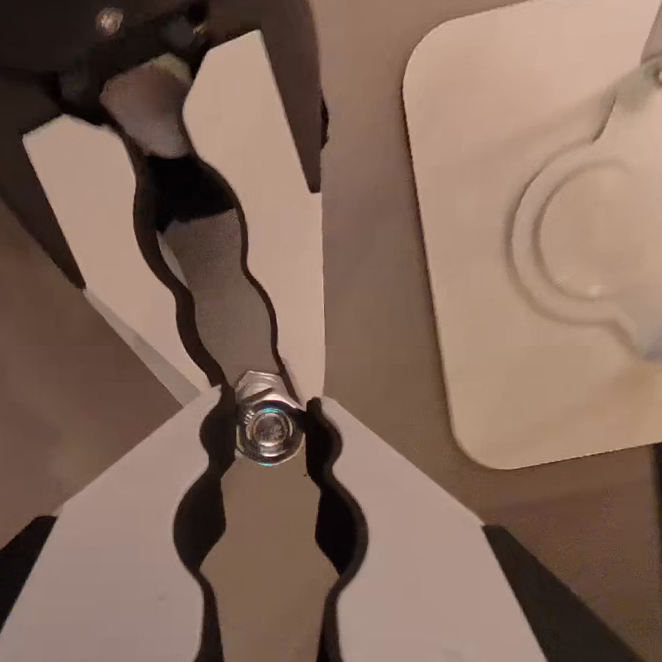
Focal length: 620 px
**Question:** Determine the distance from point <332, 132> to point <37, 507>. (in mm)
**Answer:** The distance is about 264mm.

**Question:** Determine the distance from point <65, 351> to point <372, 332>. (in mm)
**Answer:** The distance is about 170mm.

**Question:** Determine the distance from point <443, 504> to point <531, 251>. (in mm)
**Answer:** The distance is about 269mm.

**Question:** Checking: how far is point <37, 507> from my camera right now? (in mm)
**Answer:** About 334mm.

